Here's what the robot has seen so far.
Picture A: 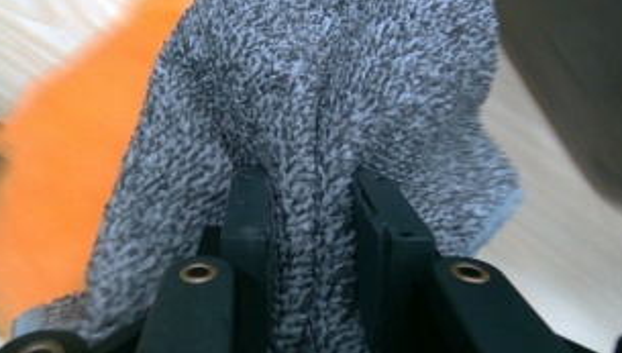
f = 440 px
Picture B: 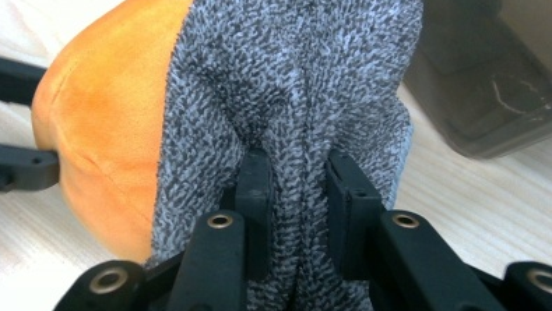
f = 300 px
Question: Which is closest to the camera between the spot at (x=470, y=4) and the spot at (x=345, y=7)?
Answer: the spot at (x=345, y=7)

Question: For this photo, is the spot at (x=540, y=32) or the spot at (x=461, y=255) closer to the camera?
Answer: the spot at (x=461, y=255)

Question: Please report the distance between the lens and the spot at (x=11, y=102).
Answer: 145 mm

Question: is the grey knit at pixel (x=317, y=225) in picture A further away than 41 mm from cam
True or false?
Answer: true

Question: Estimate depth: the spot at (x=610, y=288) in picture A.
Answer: 227 mm

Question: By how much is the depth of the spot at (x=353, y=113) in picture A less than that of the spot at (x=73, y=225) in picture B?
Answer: 79 mm

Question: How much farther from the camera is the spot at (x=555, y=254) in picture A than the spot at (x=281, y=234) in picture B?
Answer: 143 mm

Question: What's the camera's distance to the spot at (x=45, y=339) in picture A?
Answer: 58 mm

